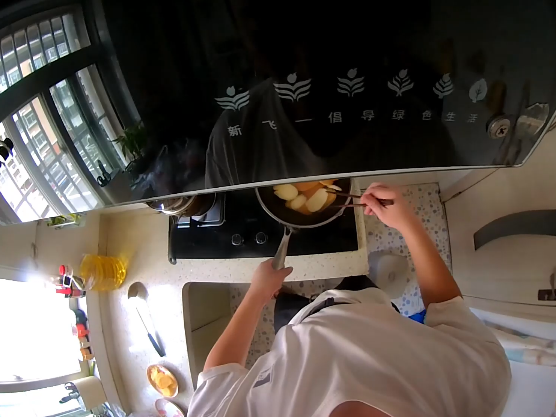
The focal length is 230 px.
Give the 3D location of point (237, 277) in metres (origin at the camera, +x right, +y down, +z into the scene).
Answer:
(-0.155, 0.260, 0.840)

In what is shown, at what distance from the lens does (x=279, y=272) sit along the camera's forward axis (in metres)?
0.582

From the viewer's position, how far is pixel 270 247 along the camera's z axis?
917 mm

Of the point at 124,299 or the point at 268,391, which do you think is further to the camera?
the point at 124,299

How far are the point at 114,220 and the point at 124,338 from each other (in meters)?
0.609

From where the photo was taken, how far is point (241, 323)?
481 millimetres

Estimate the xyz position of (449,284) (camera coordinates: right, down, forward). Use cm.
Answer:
(37.6, 17.0, 38.8)

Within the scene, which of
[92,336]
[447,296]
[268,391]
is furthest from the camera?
[92,336]

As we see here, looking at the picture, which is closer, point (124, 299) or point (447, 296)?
point (447, 296)

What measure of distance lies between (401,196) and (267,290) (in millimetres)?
371

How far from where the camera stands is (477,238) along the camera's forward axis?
40.41 inches

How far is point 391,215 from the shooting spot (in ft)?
1.459

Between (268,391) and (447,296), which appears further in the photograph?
(447,296)

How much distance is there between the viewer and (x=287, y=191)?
2.361 feet

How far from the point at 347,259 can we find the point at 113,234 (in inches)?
44.20

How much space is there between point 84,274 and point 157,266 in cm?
38.7

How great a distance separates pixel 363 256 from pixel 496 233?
1061 millimetres

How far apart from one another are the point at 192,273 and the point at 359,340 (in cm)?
74.5

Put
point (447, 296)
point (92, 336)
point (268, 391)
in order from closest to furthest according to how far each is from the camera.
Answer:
point (268, 391) → point (447, 296) → point (92, 336)

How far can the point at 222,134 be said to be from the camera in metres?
0.390

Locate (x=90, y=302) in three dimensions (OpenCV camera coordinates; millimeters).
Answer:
(-957, 485, 815)

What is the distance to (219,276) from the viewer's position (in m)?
0.850

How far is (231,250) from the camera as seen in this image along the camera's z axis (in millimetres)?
1036
